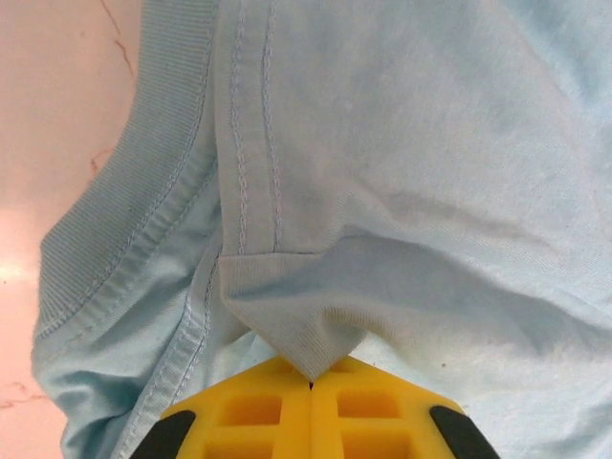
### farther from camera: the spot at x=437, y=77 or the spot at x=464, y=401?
the spot at x=464, y=401

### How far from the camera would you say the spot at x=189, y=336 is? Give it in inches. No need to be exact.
about 4in

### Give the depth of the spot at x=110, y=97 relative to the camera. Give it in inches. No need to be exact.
about 4in

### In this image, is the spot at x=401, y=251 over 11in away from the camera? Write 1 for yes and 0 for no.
0

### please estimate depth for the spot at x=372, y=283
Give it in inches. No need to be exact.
about 4in

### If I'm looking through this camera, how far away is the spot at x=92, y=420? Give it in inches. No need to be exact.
about 4in

